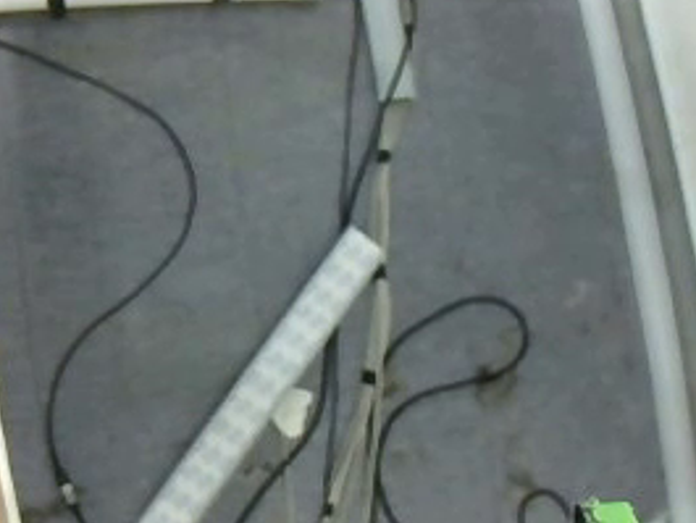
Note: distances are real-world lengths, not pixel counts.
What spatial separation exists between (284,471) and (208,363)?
17.0 centimetres

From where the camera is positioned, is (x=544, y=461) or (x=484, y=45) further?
(x=484, y=45)

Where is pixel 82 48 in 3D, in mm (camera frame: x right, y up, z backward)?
(-355, 287, -1228)

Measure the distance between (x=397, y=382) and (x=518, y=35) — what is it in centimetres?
56.9

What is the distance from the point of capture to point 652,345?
4.574 ft

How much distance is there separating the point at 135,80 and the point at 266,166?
21.2 cm

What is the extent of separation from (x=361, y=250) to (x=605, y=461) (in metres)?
0.477

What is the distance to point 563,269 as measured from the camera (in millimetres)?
1380

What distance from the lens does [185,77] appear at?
126.2cm

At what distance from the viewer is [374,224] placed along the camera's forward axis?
130.4 cm

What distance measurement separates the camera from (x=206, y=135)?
1.256 m

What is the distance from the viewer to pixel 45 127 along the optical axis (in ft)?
3.923

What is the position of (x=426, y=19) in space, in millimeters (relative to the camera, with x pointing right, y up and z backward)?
(117, 359, -1387)

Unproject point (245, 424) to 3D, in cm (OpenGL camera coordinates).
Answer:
(-13.0, -20.5, -119.2)

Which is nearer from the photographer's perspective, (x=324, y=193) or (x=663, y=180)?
(x=324, y=193)

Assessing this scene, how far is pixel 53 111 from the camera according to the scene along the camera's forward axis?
3.945 ft

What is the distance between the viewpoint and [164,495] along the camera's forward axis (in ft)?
3.769

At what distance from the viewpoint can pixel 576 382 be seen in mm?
1355

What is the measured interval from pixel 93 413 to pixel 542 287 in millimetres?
654

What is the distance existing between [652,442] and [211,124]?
0.794m
